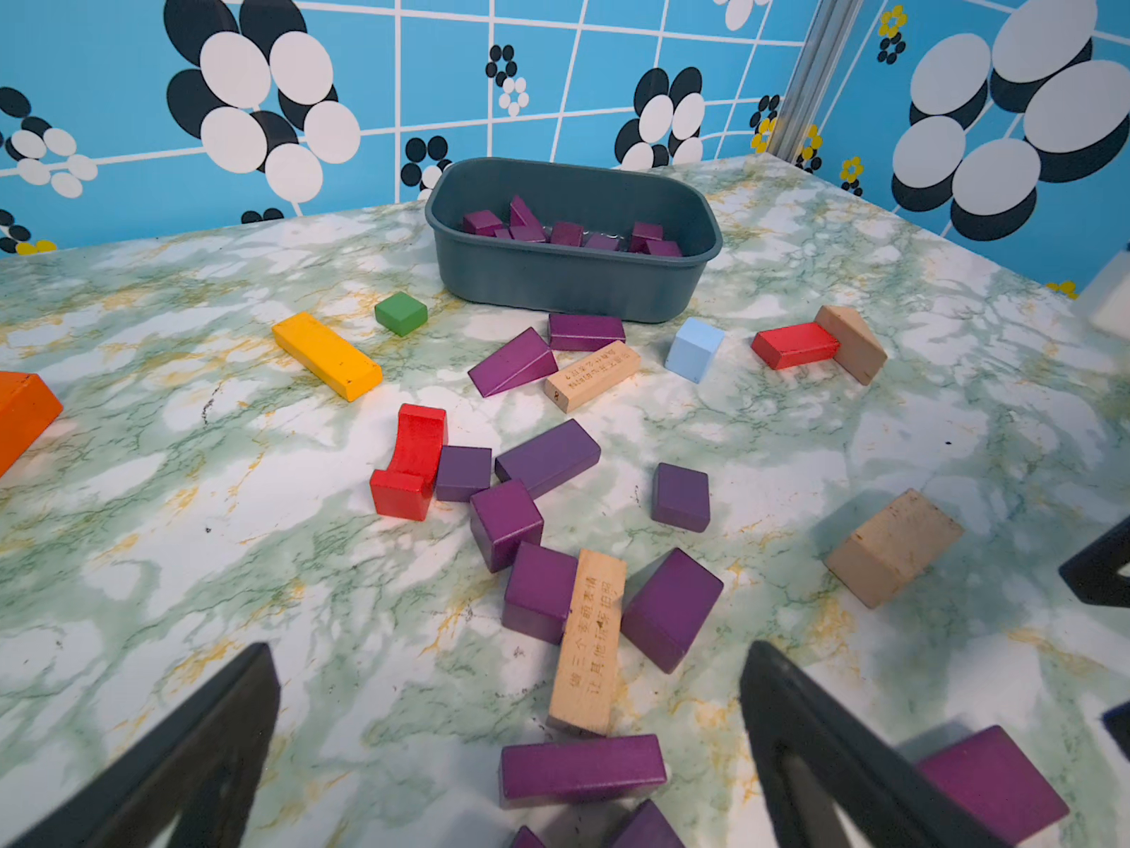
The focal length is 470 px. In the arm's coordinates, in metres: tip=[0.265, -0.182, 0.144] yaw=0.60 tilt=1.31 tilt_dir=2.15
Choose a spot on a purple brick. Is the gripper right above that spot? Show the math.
Purple brick: pixel (667, 610)
Where the gripper would land: (480, 809)
Error right in the image ≈ 0.086 m
Error up in the image ≈ 0.066 m
Image right, in the arm's axes = (cos(yaw), sin(yaw)) = (cos(0.60), sin(0.60)) = (0.825, 0.565)
Image up, in the arm's axes = (-sin(yaw), cos(yaw)) = (-0.565, 0.825)
Move = error right · image right + error up · image up = 0.086 · (0.825, 0.565) + 0.066 · (-0.565, 0.825) = (0.034, 0.103) m
Target = tip + move = (0.265, -0.182) + (0.034, 0.103) = (0.299, -0.079) m
Distance to move = √(0.034² + 0.103²) = 0.108 m
Lined up (within 0.02 m)? 0.108 ≥ 0.02, so no
